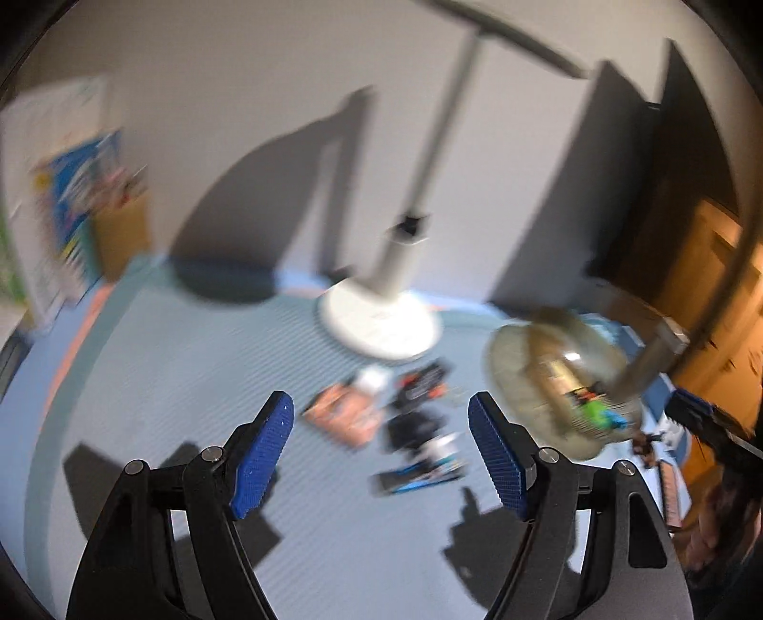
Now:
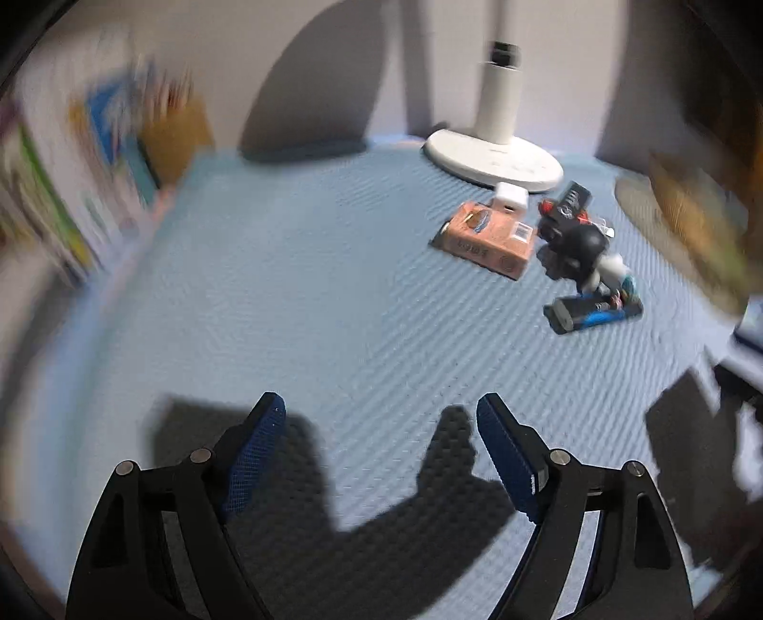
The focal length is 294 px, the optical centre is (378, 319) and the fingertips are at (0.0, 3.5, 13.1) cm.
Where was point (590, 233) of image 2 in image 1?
[420, 424]
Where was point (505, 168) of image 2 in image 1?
[383, 337]
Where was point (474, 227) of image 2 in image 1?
[332, 411]
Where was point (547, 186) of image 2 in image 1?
[416, 357]
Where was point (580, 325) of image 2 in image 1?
[396, 491]
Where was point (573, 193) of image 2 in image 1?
[432, 372]
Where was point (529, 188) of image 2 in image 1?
[396, 363]
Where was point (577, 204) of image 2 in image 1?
[434, 380]
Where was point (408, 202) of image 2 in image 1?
[293, 366]
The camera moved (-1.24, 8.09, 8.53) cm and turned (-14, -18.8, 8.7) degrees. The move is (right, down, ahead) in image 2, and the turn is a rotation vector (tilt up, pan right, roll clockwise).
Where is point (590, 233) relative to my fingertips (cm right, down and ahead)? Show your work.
In image 1: (420, 424)
Lens distortion: too large to triangulate
Depth by eye ≈ 15.6 cm
Right of the camera ≈ 14.5 cm
Down from the camera ≈ -5.8 cm
Offset = (right, down, depth) - fingertips = (14.5, -5.8, 15.6) - (0.0, 3.5, 13.1) = (14.5, -9.3, 2.5) cm
Would closing now pinch that exact spot? no
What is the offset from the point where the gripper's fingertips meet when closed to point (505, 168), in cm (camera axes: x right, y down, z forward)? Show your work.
In image 1: (383, 337)
Lens distortion: too large to triangulate
Depth by eye ≈ 24.4 cm
Right of the camera ≈ 12.6 cm
Down from the camera ≈ -15.0 cm
Offset = (right, down, depth) - fingertips = (12.6, -15.0, 24.4) - (0.0, 3.5, 13.1) = (12.6, -18.5, 11.3) cm
Would closing now pinch that exact spot? no
